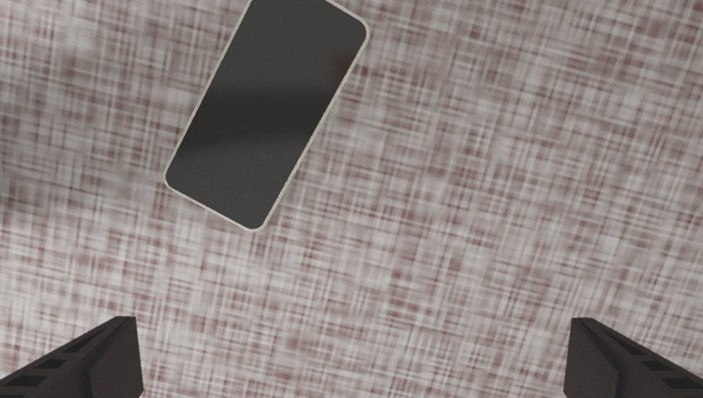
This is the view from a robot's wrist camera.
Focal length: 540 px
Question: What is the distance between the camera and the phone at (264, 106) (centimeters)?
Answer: 31.4

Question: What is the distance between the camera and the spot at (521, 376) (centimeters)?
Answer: 36.3

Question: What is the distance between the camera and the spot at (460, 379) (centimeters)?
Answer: 36.4

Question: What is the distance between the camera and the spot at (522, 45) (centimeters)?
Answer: 31.4

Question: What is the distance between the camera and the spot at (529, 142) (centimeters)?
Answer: 32.7

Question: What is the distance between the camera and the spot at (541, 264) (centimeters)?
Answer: 34.5

